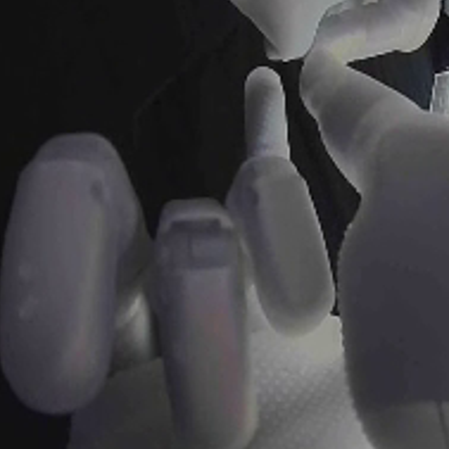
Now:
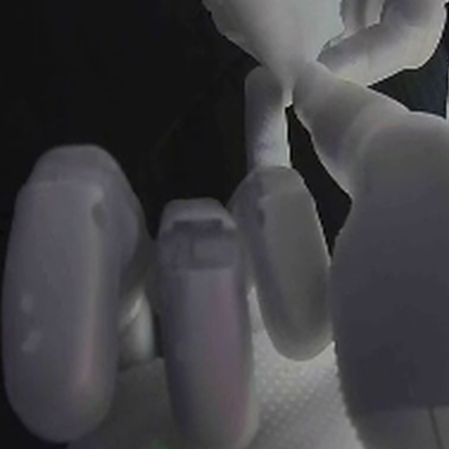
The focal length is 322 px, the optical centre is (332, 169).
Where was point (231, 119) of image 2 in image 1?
[214, 97]
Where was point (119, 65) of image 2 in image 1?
[109, 25]
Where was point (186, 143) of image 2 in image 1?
[168, 114]
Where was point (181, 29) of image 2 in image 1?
[174, 0]
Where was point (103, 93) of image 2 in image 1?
[90, 51]
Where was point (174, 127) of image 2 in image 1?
[157, 96]
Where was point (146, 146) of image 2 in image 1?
[127, 110]
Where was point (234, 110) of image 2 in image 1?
[218, 88]
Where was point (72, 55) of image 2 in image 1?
[63, 8]
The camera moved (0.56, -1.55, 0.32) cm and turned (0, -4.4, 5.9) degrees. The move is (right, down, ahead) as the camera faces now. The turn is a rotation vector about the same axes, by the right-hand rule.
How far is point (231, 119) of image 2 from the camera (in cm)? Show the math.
Match in image 1: (214, 97)
Lens distortion: too large to triangulate
Depth by eye ~ 77.2 cm
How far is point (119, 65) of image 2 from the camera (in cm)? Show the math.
Match in image 1: (109, 25)
Lens distortion: too large to triangulate
Depth by eye ~ 53.5 cm
